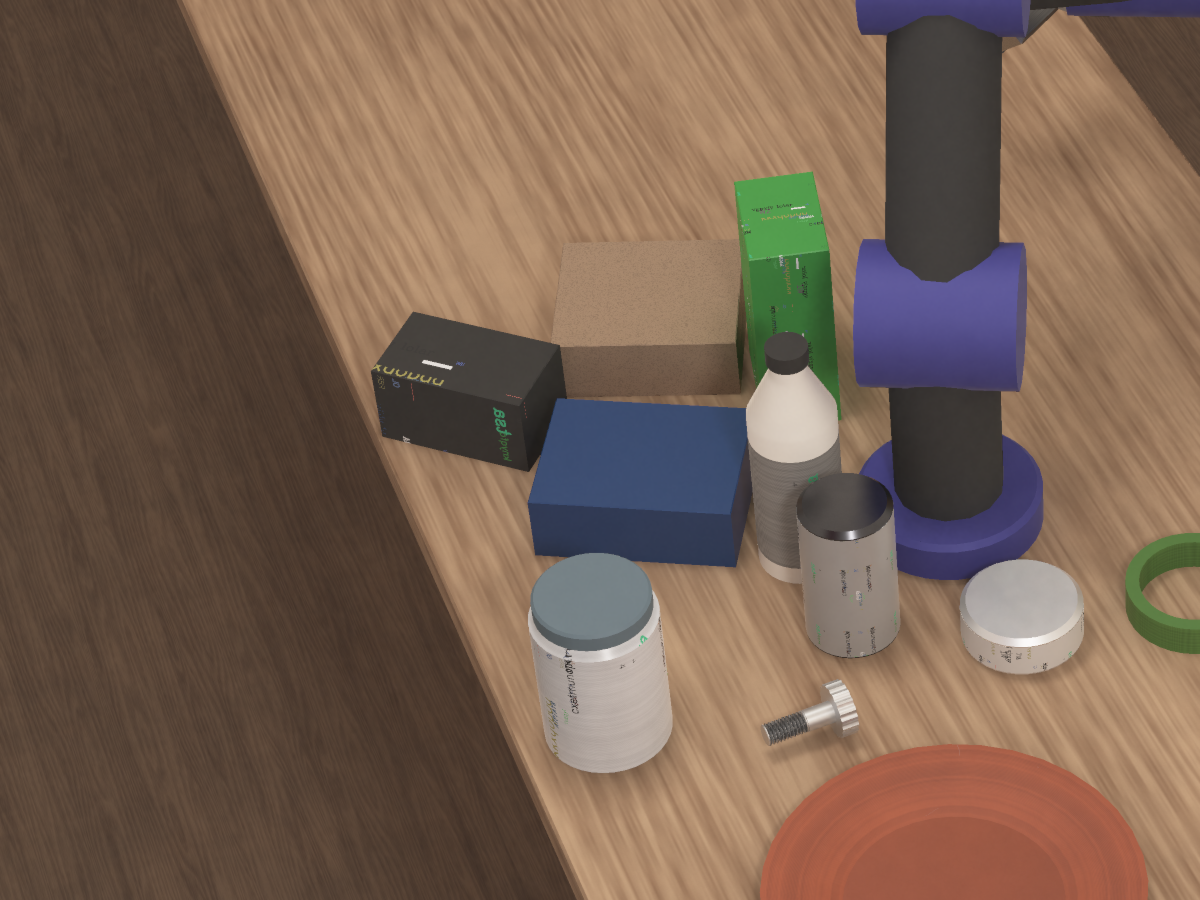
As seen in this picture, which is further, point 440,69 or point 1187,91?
point 1187,91

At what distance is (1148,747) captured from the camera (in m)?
2.626

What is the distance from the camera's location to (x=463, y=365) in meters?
2.876

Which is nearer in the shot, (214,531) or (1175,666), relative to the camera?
(1175,666)

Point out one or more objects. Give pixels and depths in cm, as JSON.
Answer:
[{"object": "bottle", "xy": [788, 448], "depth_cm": 268.4}, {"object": "box", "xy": [651, 318], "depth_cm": 291.9}]

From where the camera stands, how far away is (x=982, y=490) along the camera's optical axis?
274.4 cm

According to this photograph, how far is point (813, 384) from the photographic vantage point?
2.677m

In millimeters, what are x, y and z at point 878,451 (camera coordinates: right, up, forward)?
(200, -1, 2814)

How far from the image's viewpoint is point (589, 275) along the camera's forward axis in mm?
2962

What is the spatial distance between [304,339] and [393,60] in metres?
0.790

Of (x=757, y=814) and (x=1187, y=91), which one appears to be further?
(x=1187, y=91)

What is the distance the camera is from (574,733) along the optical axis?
2628 mm

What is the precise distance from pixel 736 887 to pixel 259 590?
1266 millimetres

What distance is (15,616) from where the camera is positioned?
12.338 feet

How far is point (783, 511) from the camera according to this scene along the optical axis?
2.726 m

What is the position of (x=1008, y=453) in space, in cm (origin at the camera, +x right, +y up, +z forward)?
(29.2, -0.2, 279.9)

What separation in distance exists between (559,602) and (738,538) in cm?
24.1

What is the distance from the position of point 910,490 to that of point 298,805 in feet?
3.208
